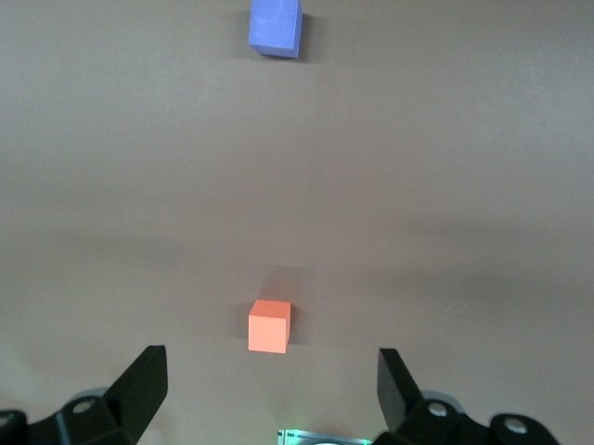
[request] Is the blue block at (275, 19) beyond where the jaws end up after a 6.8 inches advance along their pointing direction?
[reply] yes
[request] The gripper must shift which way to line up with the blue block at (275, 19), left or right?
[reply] left
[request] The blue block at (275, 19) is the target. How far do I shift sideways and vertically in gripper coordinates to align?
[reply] left 0.7 inches / up 11.2 inches
